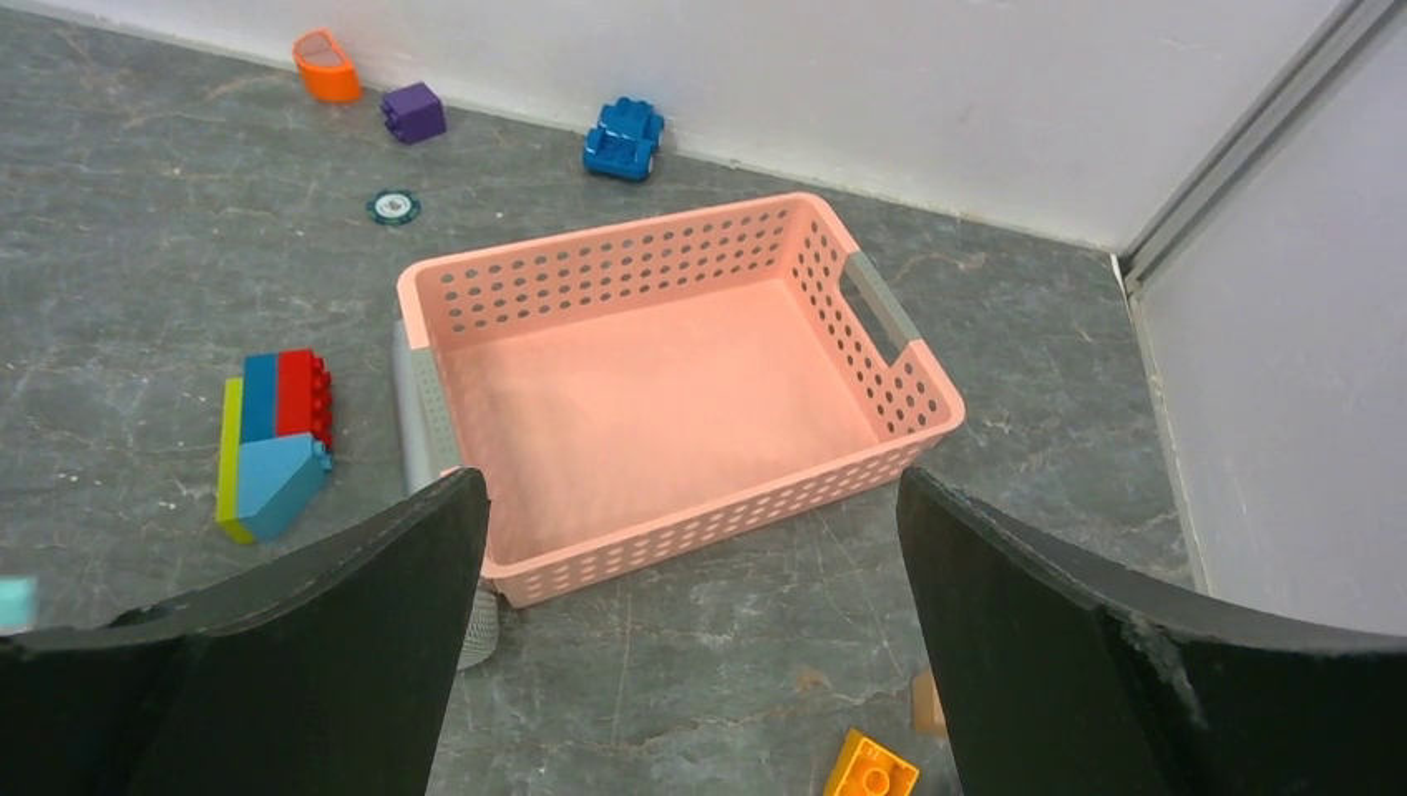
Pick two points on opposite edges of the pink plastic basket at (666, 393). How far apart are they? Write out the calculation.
Real size ≈ 29.6 cm
Opposite edges: (432, 447), (890, 295)
Size in the image = √((890 - 432)² + (447 - 295)²) = 483 px
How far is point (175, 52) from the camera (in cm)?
64.1
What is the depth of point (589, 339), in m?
0.519
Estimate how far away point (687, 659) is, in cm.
40.7
